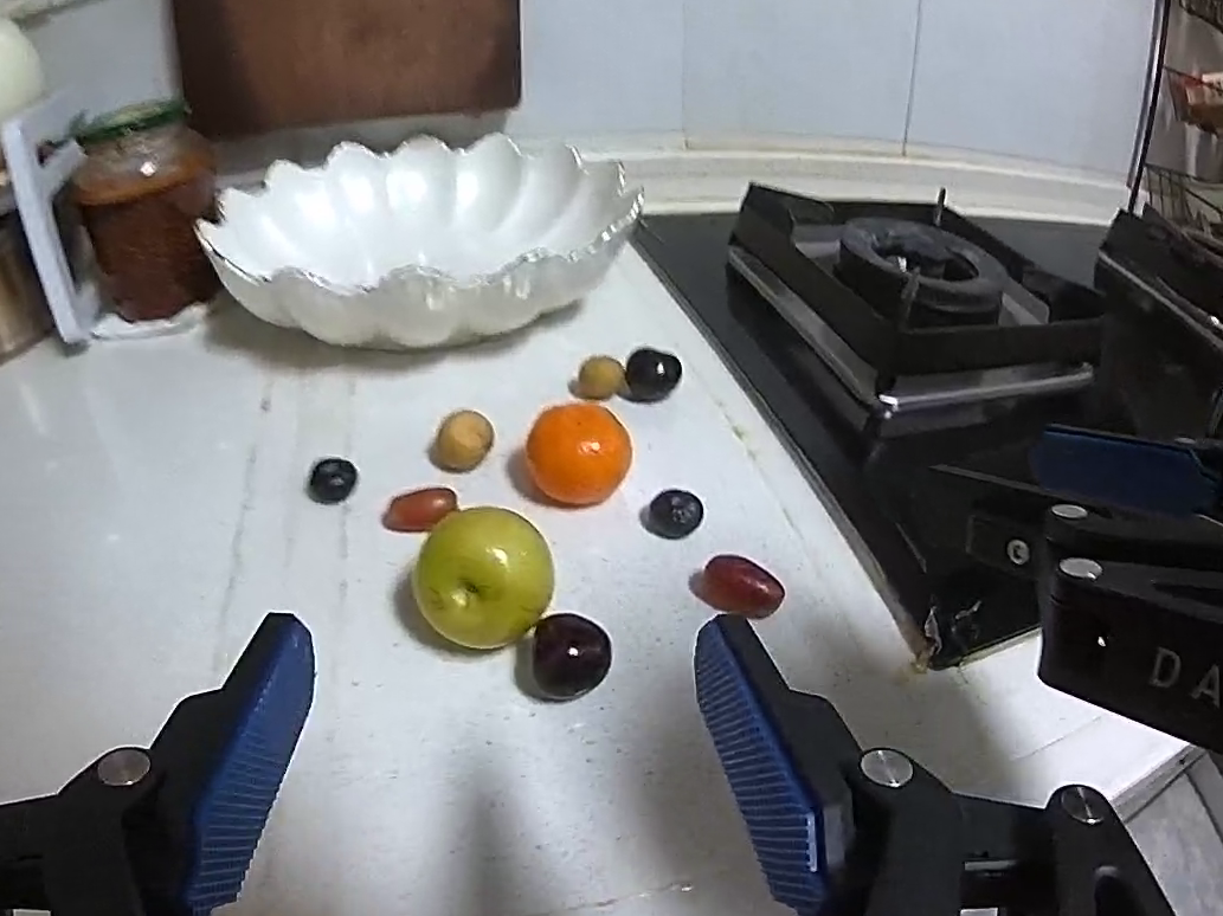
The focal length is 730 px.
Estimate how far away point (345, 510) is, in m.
0.312
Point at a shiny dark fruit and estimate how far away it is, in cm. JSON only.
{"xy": [567, 645], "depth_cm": 22.7}
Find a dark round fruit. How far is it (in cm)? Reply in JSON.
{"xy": [652, 373], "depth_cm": 36.0}
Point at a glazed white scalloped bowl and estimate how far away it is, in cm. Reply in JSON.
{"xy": [429, 244], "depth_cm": 52.9}
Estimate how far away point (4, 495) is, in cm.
32.7
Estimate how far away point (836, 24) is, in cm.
54.4
